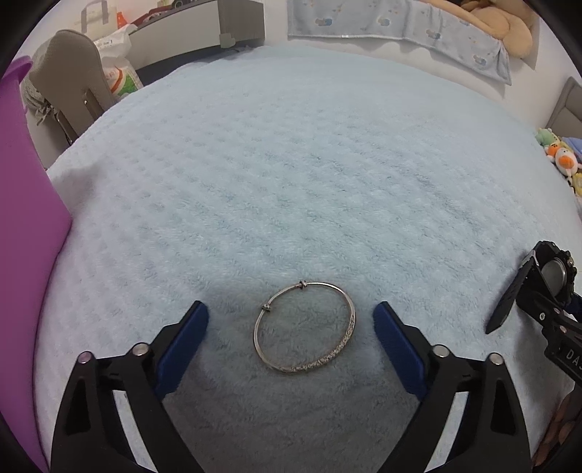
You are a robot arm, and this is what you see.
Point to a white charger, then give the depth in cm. white charger not visible
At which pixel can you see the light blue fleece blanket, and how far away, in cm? (291,163), 17 cm
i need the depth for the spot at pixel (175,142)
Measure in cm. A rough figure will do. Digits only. 20
